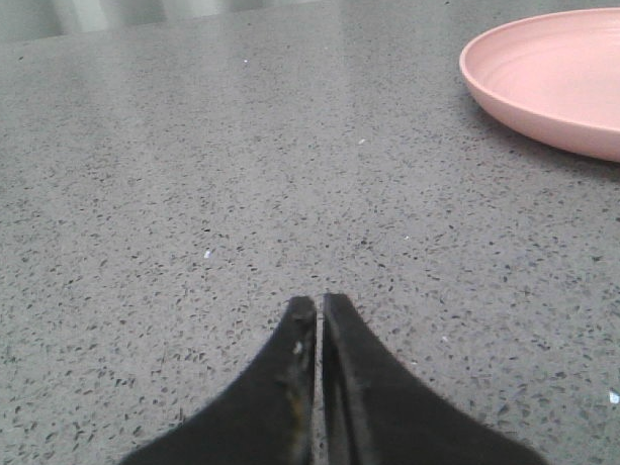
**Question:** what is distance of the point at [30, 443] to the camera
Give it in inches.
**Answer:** about 6.2 inches

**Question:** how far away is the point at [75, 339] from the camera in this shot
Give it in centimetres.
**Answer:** about 19.0 centimetres

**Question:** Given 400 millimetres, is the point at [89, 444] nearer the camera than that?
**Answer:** yes

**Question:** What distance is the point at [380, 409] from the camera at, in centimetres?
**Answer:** about 6.8 centimetres

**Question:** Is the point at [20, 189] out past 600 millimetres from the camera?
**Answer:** no

